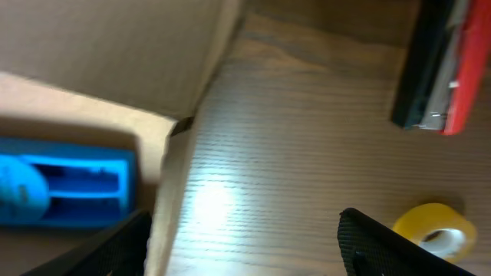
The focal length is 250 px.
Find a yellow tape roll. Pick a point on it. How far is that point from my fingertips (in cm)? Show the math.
Where the fingertips would meet: pixel (242, 228), depth ≈ 9.5 cm
Yellow tape roll: pixel (432, 225), depth ≈ 19.8 cm
Forward = object depth - fingertip depth = 19.8 - 9.5 = 10.3 cm
Right of the fingertips ≈ 15.2 cm
Down from the fingertips ≈ 3.6 cm
Straight-line distance = √(forward² + right² + down²) = √(10.3² + 15.2² + 3.6²) = 18.7 cm
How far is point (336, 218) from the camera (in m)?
0.210
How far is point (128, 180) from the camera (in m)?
0.165
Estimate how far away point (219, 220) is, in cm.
20.4
